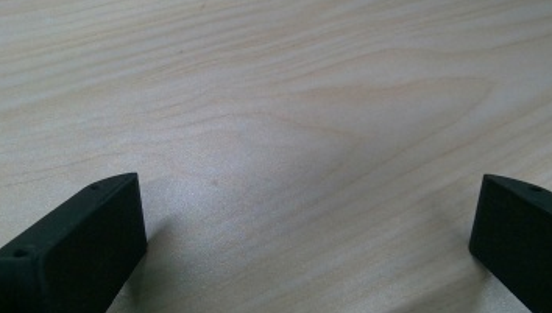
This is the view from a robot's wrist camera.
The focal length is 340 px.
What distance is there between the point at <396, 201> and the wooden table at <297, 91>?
7.5cm
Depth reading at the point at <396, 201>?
15.0cm
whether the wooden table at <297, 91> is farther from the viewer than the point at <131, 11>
no
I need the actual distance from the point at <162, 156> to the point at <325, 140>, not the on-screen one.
7.8cm
